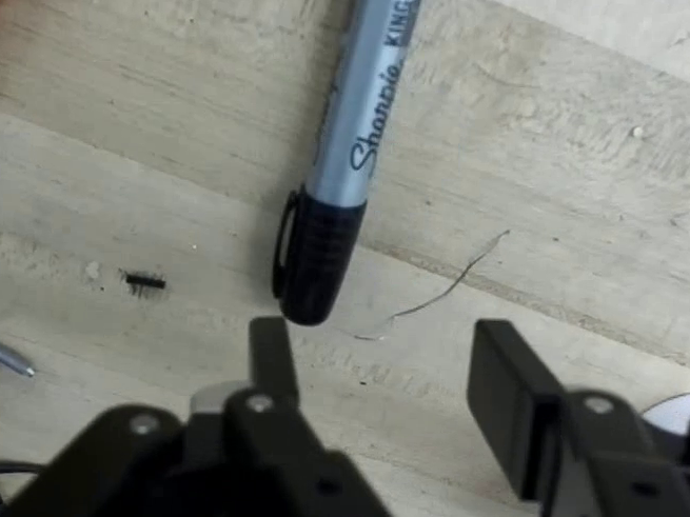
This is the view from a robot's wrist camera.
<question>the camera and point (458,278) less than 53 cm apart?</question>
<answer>yep</answer>
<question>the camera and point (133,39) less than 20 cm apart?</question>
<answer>nope</answer>
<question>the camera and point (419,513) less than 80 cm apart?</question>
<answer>yep</answer>
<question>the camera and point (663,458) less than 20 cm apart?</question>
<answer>yep</answer>
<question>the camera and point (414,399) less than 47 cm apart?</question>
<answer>yep</answer>
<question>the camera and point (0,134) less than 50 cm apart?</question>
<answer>yep</answer>
